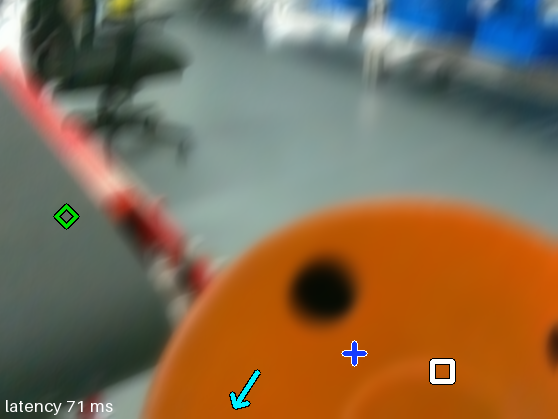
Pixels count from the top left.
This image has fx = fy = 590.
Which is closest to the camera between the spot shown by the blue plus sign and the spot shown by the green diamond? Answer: The spot shown by the blue plus sign
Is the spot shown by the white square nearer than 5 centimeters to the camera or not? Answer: No
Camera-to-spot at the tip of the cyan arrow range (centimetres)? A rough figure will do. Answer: 7 centimeters
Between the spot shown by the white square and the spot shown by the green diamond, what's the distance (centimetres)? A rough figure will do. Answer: 53 centimeters
